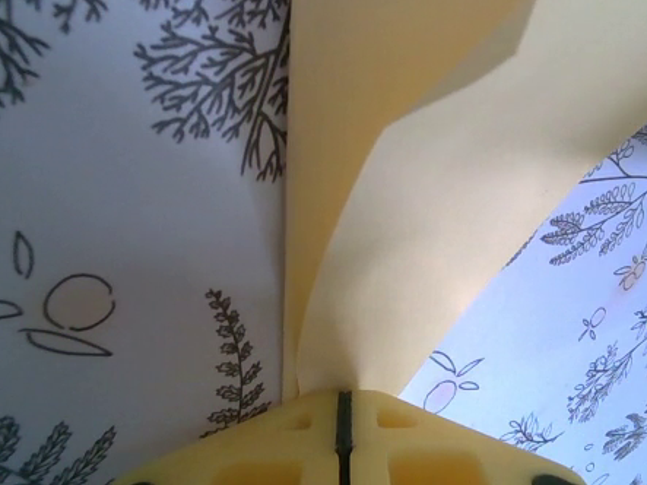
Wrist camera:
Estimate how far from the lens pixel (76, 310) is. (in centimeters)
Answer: 6.4
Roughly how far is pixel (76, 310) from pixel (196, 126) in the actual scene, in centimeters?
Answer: 2.4
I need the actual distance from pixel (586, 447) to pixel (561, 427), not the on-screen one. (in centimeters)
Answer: 2.4
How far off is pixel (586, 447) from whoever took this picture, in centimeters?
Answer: 16.8
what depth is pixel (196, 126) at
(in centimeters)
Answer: 6.3
